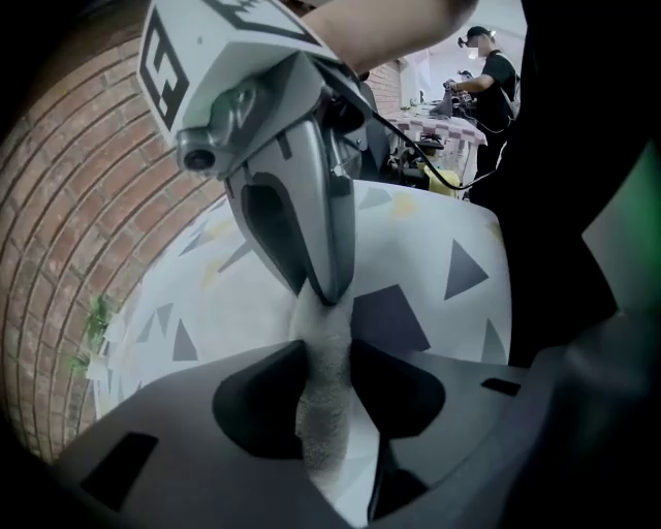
For the surface at x=356, y=279 and the surface at x=439, y=190, whose distance to the camera is larger?
=> The surface at x=439, y=190.
For this image, determine the depth of the surface at x=213, y=225. In mm, please.
=> ~291mm.
Would you say the surface at x=279, y=228 is behind the surface at x=270, y=371, depth-wise, from the camera's view?
=> Yes.
distance the surface at x=213, y=225 and the surface at x=270, y=371
In mm, please.
=> ~347mm.
Tell me whether the surface at x=432, y=135 is closer to the camera than the surface at x=391, y=234.
=> No.
